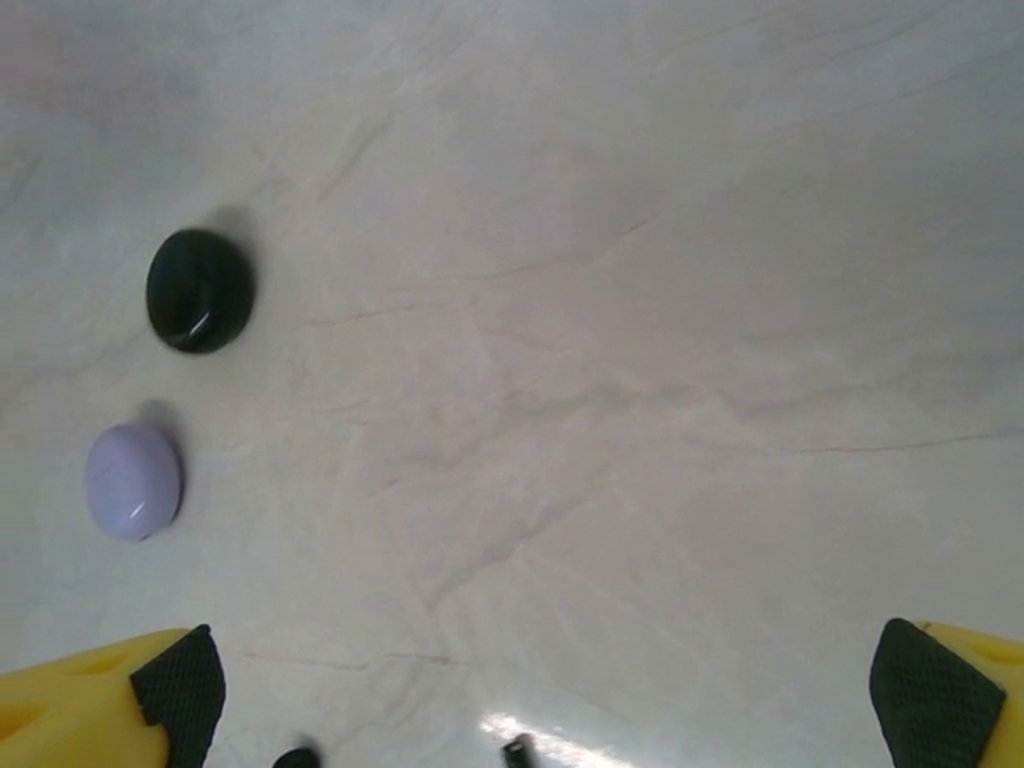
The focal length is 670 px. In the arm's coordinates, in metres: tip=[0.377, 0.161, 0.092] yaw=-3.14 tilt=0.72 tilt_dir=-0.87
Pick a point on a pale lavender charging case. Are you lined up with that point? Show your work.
Pale lavender charging case: at (133, 467)
Where the gripper would land if lowered straight down: (708, 571)
Error right in the image ≈ -0.226 m
Error up in the image ≈ 0.026 m
Image right, in the arm's axes = (cos(yaw), sin(yaw)) = (cos(-3.14), sin(-3.14)) = (-1.000, -0.002)
Image up, in the arm's axes = (-sin(yaw), cos(yaw)) = (0.002, -1.000)
Move = error right × image right + error up × image up = -0.226 × (-1.000, -0.002) + 0.026 × (0.002, -1.000) = (0.226, -0.026) m
New position = tip + move = (0.377, 0.161) + (0.226, -0.026) = (0.603, 0.135) m
Distance to move = √(0.226² + (-0.026)²) = 0.227 m
Lined up (within 0.02 m)? 0.227 ≥ 0.02, so no
